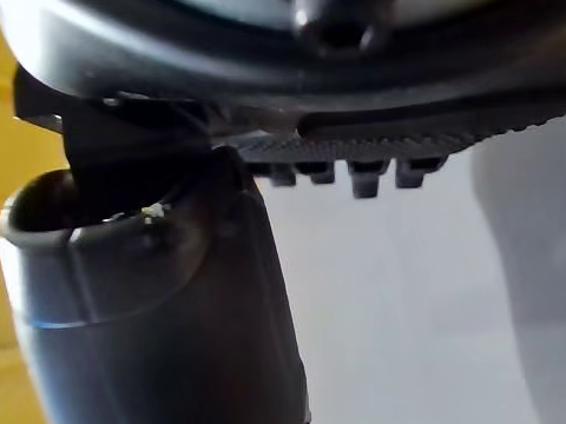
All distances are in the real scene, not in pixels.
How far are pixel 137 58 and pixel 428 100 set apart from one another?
0.160ft

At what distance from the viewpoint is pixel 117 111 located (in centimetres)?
6.6

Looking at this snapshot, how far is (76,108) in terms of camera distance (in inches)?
2.63

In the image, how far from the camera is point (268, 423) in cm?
7.1

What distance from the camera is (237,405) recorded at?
6.4 cm

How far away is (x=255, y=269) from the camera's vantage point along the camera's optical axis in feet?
0.23

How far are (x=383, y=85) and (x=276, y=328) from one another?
51mm

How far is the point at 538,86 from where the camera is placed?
5.8 centimetres

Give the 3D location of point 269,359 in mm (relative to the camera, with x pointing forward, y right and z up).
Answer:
(72, -3, -30)

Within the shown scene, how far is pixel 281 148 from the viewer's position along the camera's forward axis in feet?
0.28

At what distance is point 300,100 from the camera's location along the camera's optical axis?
61 millimetres

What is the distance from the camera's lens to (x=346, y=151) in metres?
0.09

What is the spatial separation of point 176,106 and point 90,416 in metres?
0.05

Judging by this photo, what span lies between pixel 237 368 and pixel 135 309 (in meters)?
0.02

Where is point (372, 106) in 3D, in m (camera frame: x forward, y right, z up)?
(0.063, 0.016, 0.019)

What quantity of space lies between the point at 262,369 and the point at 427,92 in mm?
60

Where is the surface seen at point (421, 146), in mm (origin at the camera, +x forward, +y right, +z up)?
(84, 33, 16)

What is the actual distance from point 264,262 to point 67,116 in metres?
0.04
